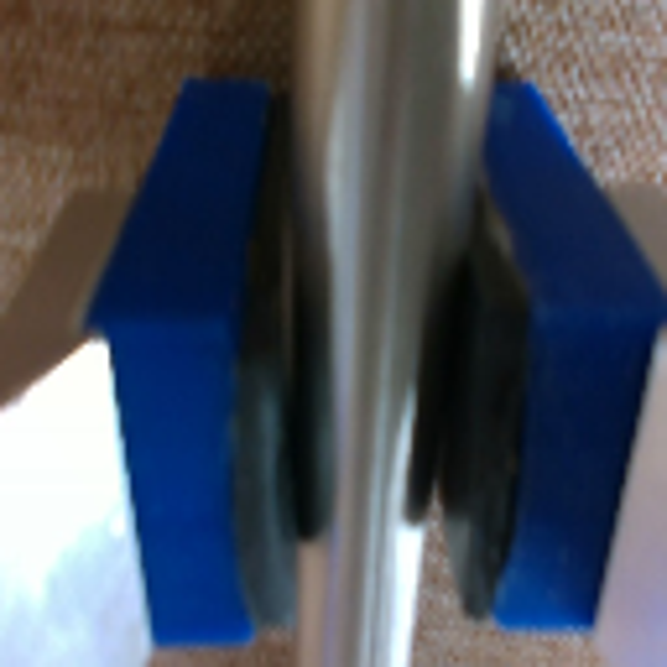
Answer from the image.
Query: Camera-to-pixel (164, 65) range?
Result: 10.1cm
